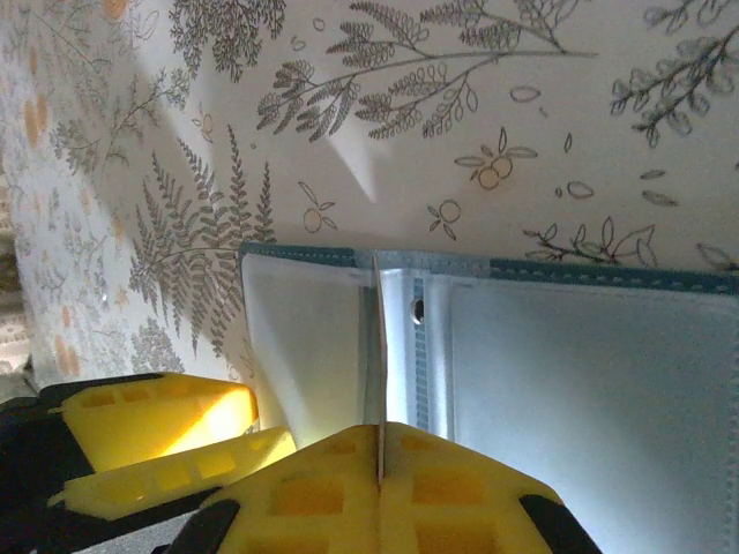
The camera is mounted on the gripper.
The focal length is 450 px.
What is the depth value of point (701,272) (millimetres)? Roughly 77mm.
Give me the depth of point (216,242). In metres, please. Roughly 0.190m.
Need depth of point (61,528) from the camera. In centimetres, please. Roughly 10.1cm.
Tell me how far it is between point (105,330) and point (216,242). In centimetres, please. Roughly 17.9cm.
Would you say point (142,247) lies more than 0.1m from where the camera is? Yep.
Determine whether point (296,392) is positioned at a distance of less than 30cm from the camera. Yep.
